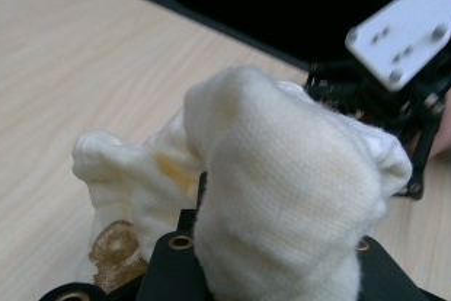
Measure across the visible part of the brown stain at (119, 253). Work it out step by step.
Physical size ≈ 2.1 cm
Edges: (95, 263), (137, 247)
Apparent size = √((137 - 95)² + (263 - 247)²) = 45 px
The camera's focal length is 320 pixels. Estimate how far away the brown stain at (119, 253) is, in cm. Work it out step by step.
Distance = focal length × physical size / apparent size = 320 × 2.1 / 45 = 14.9 cm
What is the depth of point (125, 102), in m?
0.304
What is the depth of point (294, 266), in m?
0.052
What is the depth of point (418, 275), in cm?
24.6
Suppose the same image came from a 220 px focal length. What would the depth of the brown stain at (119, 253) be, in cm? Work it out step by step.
Distance = focal length × physical size / apparent size = 220 × 2.1 / 45 = 10.3 cm
